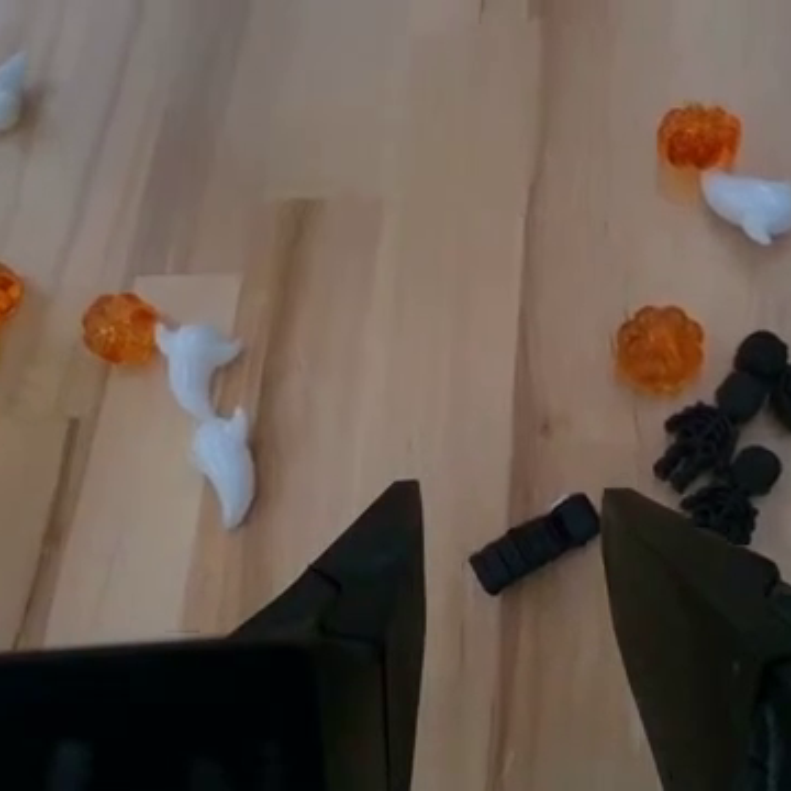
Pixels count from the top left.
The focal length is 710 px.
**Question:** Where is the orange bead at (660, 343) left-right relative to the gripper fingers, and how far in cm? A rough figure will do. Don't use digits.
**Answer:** Right: four centimetres

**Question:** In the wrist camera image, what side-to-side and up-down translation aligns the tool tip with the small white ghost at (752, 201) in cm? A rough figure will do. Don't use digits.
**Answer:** Right: six centimetres and up: four centimetres

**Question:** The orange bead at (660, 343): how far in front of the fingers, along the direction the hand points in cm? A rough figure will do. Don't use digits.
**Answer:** Eight centimetres

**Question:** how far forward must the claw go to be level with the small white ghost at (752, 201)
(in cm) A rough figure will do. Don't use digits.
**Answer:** Ten centimetres

